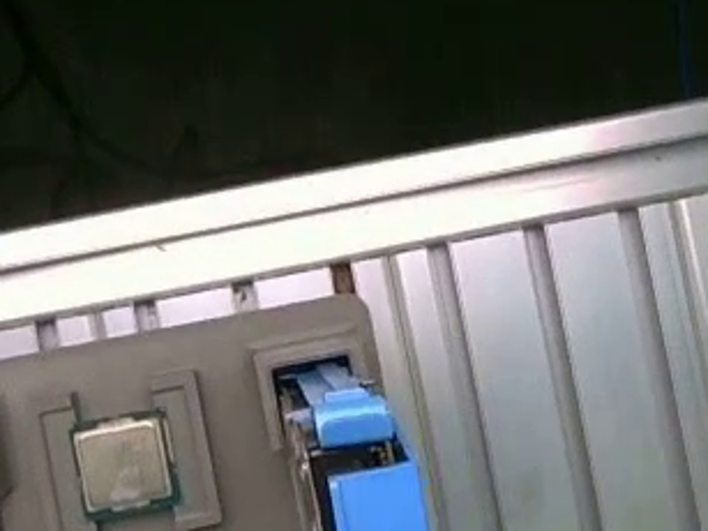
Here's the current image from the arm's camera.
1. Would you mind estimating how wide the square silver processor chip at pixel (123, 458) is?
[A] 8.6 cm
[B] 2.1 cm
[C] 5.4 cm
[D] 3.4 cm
[D] 3.4 cm
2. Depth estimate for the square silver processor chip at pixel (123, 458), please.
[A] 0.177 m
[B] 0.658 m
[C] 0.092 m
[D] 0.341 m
[D] 0.341 m
